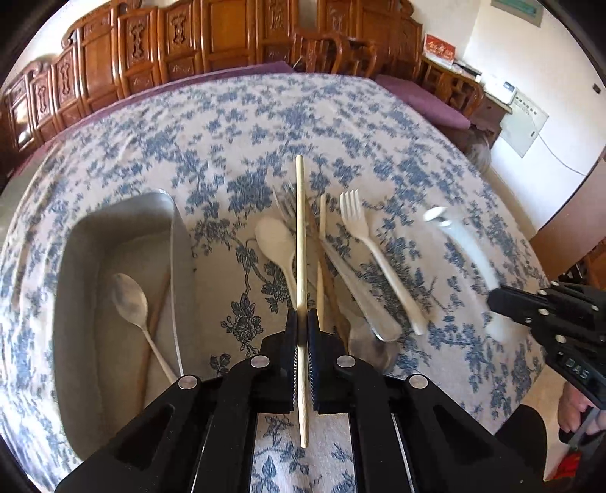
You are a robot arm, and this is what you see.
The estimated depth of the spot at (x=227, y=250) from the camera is 20.2 cm.
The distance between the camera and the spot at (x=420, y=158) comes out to 31.9 cm.
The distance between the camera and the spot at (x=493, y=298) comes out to 12.8 cm.
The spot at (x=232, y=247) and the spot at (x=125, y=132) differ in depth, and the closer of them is the spot at (x=232, y=247).
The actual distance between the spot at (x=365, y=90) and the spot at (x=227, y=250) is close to 55.3 cm.
